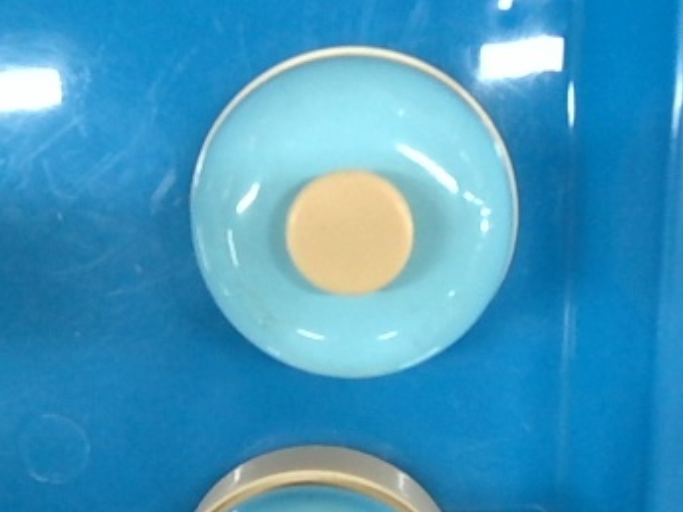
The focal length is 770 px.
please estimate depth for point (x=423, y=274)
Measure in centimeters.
Maybe 13.0 cm.
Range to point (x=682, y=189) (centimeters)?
The depth is 12.9 cm.
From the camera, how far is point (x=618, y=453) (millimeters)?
It's 146 mm away.
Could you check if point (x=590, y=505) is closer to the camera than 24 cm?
Yep.
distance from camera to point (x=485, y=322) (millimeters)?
That's 163 mm.
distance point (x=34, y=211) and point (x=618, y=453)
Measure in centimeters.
I get 13.0 cm.
